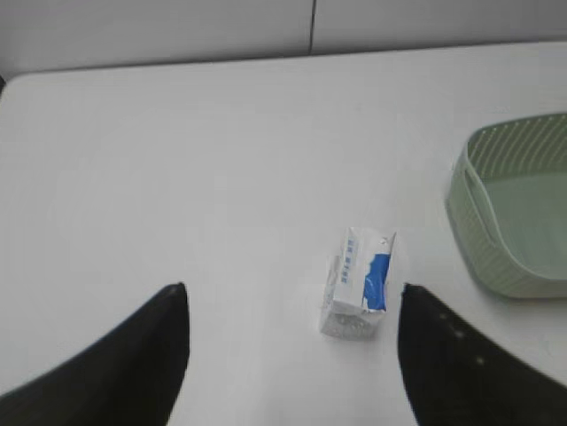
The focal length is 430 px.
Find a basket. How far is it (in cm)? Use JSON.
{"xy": [507, 203], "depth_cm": 46.1}
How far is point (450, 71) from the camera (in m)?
0.568
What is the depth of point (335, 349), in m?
0.393
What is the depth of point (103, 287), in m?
0.421
